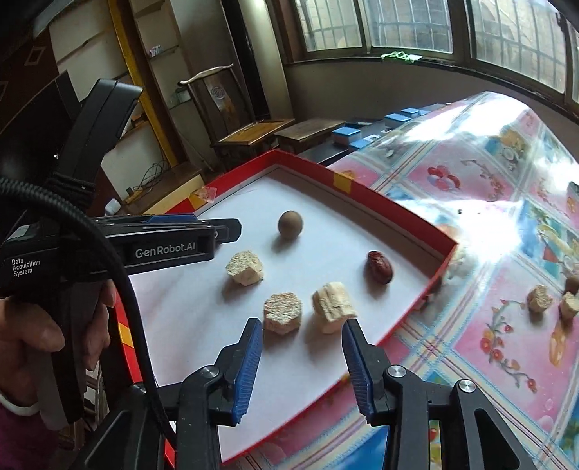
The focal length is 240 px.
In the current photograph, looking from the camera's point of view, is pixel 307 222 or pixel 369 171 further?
pixel 369 171

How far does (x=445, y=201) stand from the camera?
24.0cm

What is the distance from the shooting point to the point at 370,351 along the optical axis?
82mm

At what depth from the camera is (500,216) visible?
205 millimetres

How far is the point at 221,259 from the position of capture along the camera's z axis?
22.9cm

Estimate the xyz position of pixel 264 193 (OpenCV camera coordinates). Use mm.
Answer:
(-31, -52, 298)

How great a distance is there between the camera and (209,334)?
174 mm

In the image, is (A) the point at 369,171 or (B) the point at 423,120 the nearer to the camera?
(A) the point at 369,171

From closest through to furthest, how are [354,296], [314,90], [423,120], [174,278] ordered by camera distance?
[354,296] → [174,278] → [423,120] → [314,90]

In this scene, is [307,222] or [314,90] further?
[314,90]

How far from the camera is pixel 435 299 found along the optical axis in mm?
162

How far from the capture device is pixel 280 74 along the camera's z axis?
157.2cm

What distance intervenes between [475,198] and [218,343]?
32.3 centimetres

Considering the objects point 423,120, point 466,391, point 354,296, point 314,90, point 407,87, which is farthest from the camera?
point 314,90

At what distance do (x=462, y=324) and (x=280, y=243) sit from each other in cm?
17.5

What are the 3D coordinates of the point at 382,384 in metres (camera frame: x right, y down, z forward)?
(0.031, 0.049, 0.064)

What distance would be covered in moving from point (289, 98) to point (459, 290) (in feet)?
6.48

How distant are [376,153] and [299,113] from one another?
1.80m

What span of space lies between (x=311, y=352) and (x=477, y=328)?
13.2 cm

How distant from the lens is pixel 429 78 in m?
0.93

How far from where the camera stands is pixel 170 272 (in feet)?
0.77

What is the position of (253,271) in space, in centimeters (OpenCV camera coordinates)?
(-2.9, 2.9, 19.1)

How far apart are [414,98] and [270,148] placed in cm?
91.9
